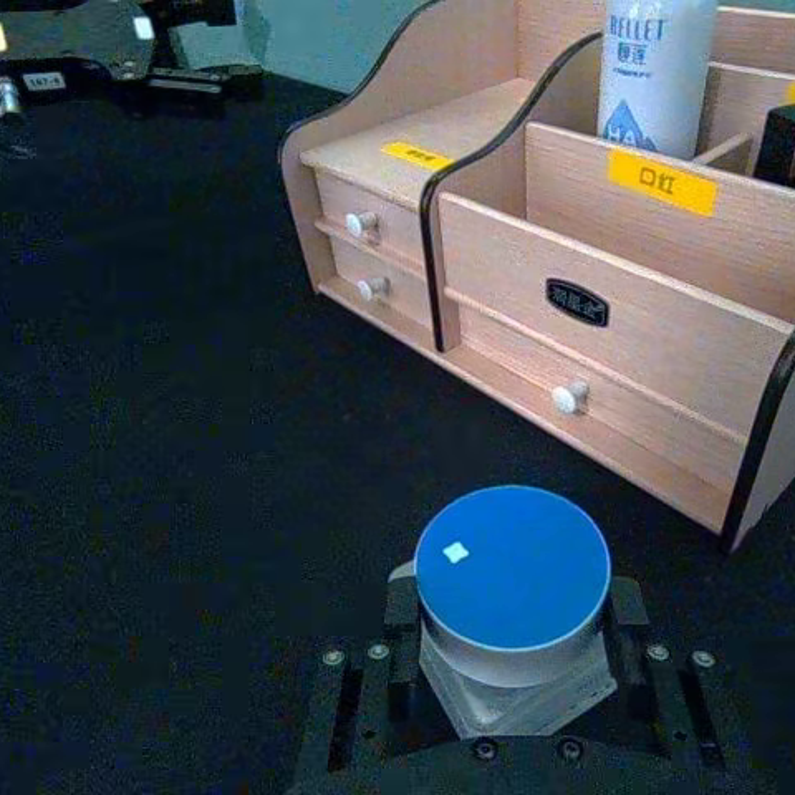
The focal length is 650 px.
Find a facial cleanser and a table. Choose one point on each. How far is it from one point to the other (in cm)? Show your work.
Facial cleanser: at (655, 67), depth ≈ 25.7 cm
Table: at (158, 416), depth ≈ 31.6 cm
Offset in the image plane ≈ 26.6 cm
Depth offset = 31.6 - 25.7 = 5.9 cm
Distance = √(offset in the image plane² + depth offset²) = √(26.6² + 5.9²) = 27.2 cm
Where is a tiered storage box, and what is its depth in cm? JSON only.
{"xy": [651, 315], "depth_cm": 22.6}
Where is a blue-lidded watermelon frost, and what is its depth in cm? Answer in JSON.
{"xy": [510, 597], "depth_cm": 14.8}
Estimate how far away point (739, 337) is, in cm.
20.4
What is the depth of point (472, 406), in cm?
30.9
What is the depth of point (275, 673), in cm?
21.5
